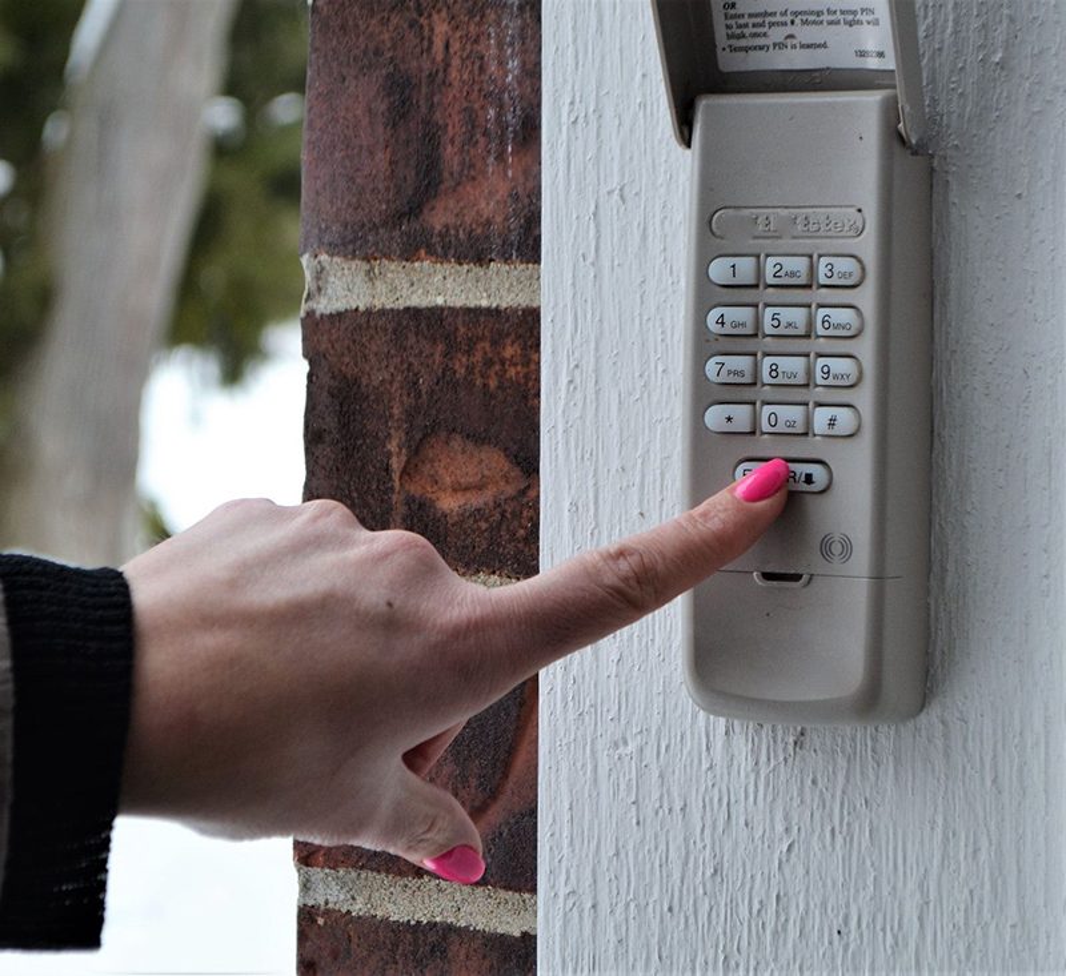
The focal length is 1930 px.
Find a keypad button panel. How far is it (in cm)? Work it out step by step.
Position in the image: (786, 346)
Edge pixels: (794, 256), (794, 488)
Size in the image = 488 − 256 = 232 px
True size ≈ 4.8 cm
Depth = focal length × true size / size in the image = 1930 × 4.8 / 232 = 39.9 cm
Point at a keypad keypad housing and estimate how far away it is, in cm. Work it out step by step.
Position in the image: (813, 405)
Edge pixels: (802, 96), (818, 719)
Size in the image = √((818 − 802)² + (719 − 96)²) = 623 px
True size ≈ 12.8 cm
Depth = focal length × true size / size in the image = 1930 × 12.8 / 623 = 39.7 cm
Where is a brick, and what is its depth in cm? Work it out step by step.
Position in the image: (432, 426)
Edge pixels: (344, 312), (536, 570)
Size in the image = √((536 − 344)² + (570 − 312)²) = 322 px
True size ≈ 7.6 cm
Depth = focal length × true size / size in the image = 1930 × 7.6 / 322 = 45.6 cm
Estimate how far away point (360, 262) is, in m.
0.463
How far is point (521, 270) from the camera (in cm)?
44.9
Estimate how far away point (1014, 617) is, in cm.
39.4
